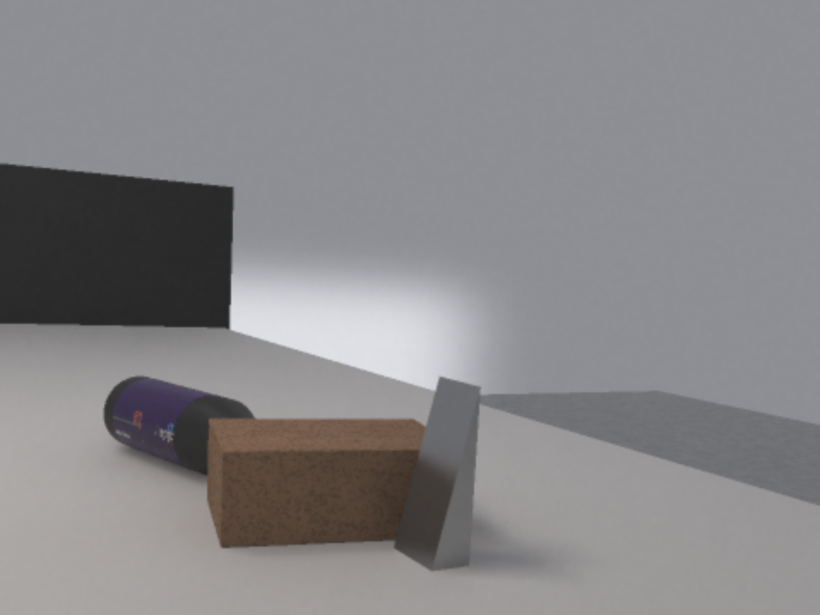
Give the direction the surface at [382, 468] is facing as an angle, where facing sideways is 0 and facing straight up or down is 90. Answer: 0°
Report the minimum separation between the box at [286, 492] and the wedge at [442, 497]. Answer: 0.8 centimeters
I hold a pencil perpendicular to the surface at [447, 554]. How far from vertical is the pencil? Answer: 90°
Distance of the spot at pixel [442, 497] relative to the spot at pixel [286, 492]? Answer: 8.3 centimeters
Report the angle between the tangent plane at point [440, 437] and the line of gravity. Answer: 14°
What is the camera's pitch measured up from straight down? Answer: 87°
